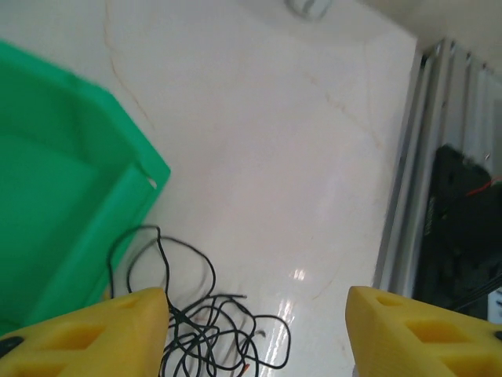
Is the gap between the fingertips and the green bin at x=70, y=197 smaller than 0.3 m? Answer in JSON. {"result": true}
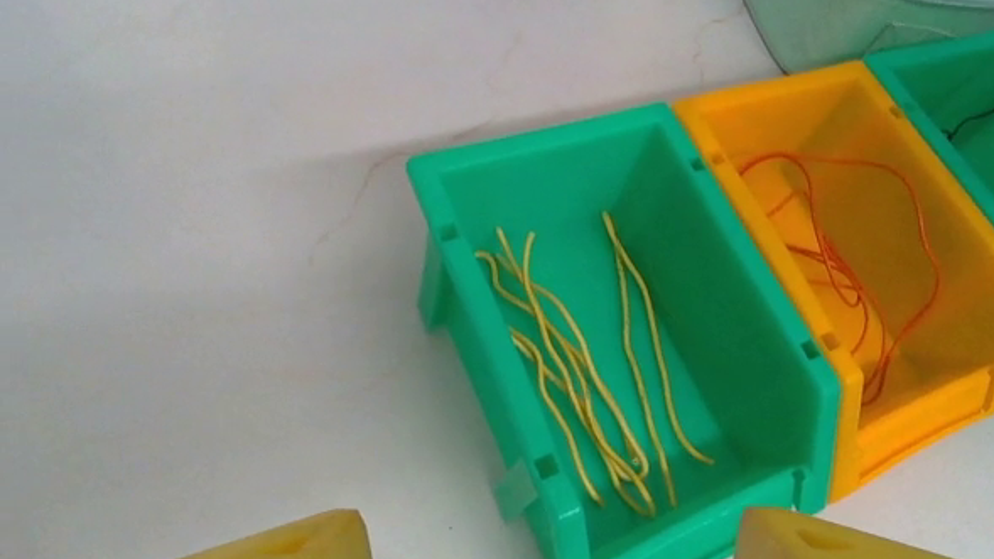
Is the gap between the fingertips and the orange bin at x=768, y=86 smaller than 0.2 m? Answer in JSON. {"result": false}
